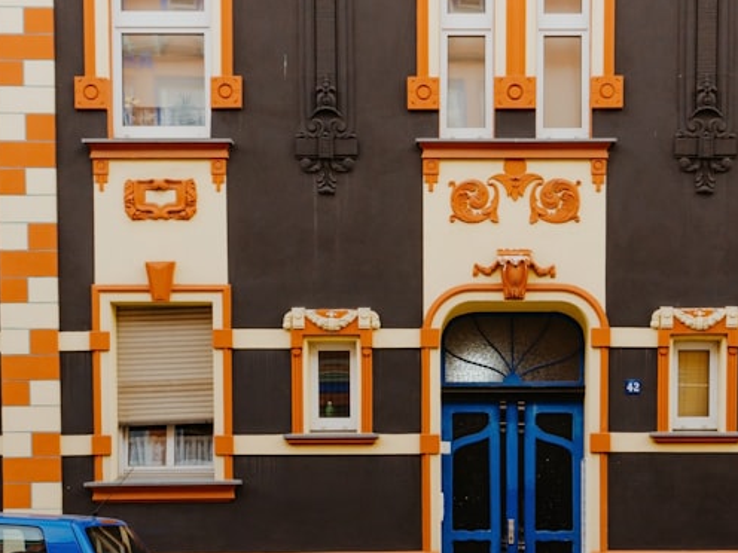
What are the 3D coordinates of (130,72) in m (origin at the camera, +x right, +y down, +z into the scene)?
(-2.32, -2.00, 8.71)

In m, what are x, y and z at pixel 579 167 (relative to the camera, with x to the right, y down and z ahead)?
(2.01, -1.05, 8.38)

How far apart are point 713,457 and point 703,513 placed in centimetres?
55

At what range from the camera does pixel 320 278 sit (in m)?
8.56

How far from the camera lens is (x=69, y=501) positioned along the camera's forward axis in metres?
8.65

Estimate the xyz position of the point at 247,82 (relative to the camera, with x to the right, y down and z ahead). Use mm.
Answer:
(-1156, -1863, 8506)

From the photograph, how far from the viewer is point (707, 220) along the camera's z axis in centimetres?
837

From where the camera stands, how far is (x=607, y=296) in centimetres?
846

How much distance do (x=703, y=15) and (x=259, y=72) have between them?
4263 mm

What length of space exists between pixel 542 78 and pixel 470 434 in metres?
3.59

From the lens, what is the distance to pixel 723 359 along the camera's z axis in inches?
331

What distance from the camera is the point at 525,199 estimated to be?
8.41m

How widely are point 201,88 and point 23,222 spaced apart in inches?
83.0

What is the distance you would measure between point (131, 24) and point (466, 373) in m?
4.73

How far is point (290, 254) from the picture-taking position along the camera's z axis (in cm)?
854

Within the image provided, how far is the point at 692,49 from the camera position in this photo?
27.3 feet

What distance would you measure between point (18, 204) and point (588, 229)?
5.41 meters

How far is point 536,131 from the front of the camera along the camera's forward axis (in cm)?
846
